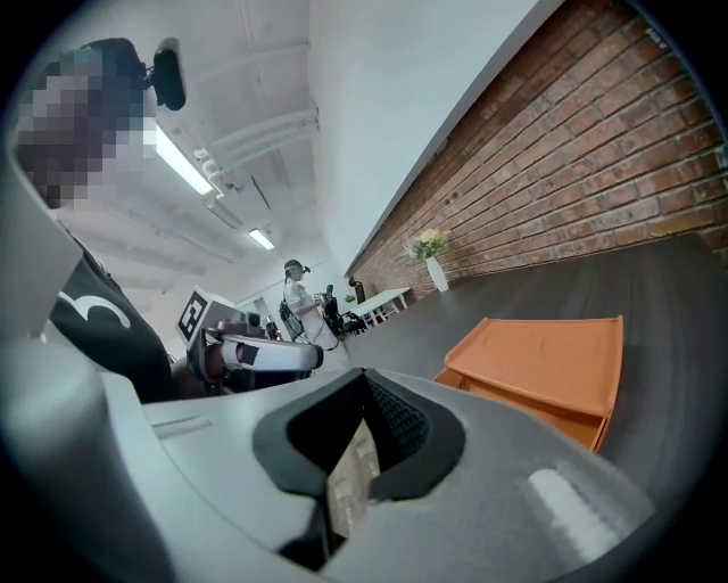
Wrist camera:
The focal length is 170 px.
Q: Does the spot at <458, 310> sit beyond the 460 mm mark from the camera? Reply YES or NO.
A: YES
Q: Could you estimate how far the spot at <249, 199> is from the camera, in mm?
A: Depth: 2050 mm.
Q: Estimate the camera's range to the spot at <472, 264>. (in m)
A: Roughly 0.880 m.
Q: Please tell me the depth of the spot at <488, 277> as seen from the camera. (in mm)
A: I'd say 746 mm.
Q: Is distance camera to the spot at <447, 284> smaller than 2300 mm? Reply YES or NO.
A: YES
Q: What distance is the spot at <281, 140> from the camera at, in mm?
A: About 1389 mm.
